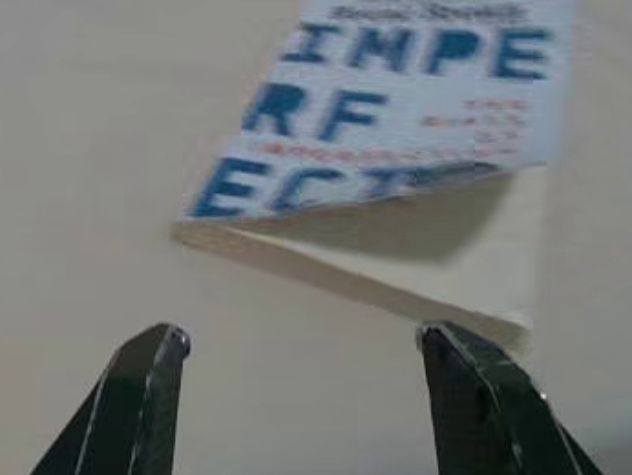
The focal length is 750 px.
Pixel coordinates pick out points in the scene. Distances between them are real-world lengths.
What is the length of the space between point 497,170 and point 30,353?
186 millimetres

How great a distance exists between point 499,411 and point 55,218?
0.865 feet

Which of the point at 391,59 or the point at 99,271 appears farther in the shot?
the point at 391,59

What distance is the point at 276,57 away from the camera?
39.5cm

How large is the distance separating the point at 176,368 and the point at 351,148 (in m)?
0.240

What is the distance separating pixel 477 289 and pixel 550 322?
3.4 cm

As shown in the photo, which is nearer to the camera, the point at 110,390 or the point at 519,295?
the point at 110,390

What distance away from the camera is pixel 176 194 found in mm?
329

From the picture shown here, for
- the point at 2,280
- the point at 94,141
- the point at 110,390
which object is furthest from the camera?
the point at 94,141

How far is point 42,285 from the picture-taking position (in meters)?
0.289

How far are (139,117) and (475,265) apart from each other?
17.1 cm

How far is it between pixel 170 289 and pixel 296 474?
87 mm

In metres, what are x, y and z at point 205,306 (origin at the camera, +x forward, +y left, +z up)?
(0.294, 0.044, -0.027)

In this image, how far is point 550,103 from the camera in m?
0.348

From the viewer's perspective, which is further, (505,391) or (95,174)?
(95,174)

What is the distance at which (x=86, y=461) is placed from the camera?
0.244 feet

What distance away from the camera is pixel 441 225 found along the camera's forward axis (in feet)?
1.040

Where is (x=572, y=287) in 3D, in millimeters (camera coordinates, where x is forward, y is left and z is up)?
(323, -105, -21)

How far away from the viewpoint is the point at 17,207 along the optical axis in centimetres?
31.3

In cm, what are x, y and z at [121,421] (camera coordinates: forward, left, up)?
(7.9, 2.1, -2.0)

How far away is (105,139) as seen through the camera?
345 mm

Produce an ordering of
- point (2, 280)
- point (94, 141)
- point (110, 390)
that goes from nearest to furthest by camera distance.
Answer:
point (110, 390)
point (2, 280)
point (94, 141)

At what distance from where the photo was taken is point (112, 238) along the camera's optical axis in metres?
0.308
